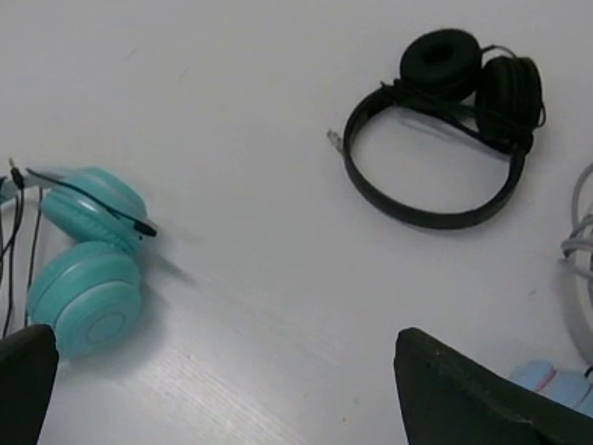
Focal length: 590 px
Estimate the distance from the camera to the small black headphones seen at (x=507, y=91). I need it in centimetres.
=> Maybe 48.2 centimetres.
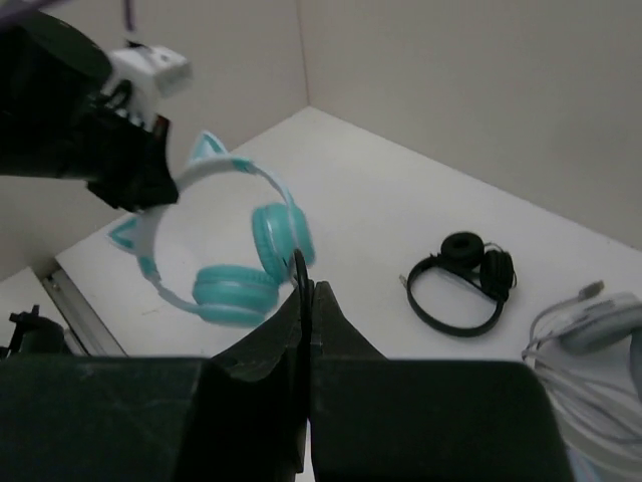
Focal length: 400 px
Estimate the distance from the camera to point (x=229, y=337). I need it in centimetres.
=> Maybe 60.5 centimetres.
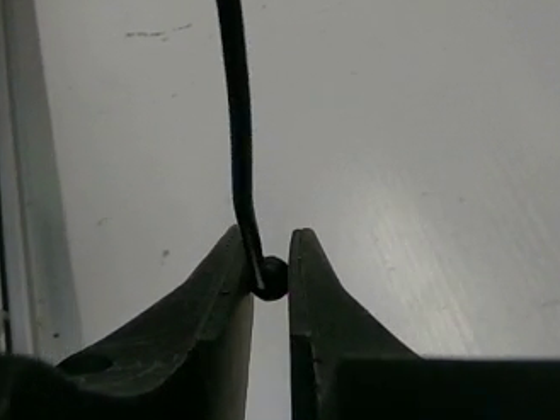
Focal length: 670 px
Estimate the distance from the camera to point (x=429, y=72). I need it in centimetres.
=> Maybe 31.3 centimetres.
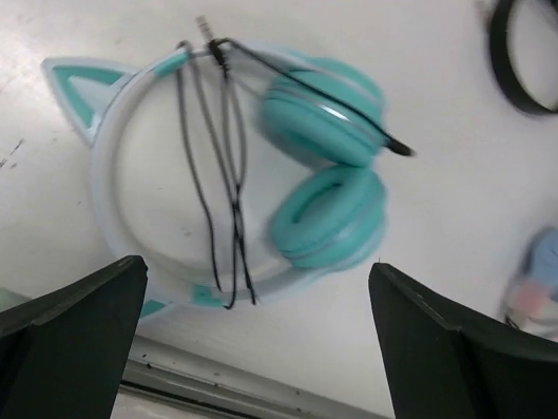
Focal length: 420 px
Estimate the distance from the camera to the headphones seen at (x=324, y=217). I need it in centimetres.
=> Maybe 26.7 centimetres.
